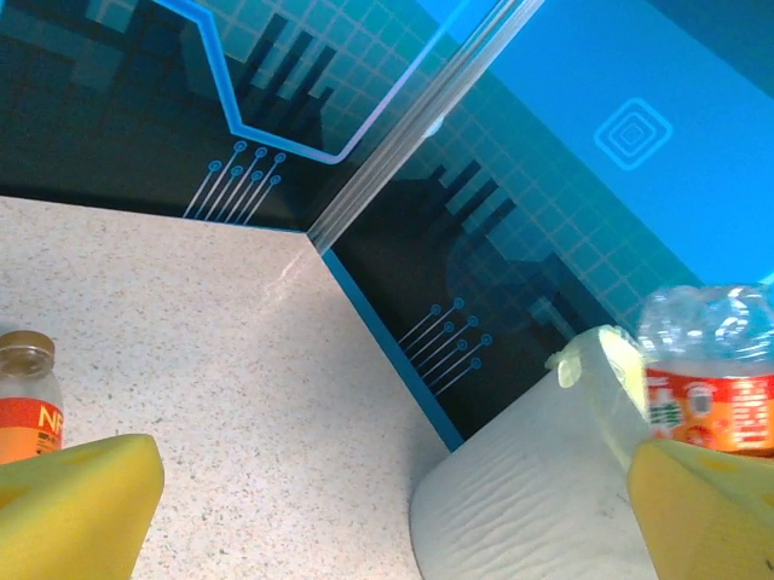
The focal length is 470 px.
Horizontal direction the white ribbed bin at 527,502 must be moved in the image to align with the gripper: left.
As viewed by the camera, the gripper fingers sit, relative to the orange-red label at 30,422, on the right.
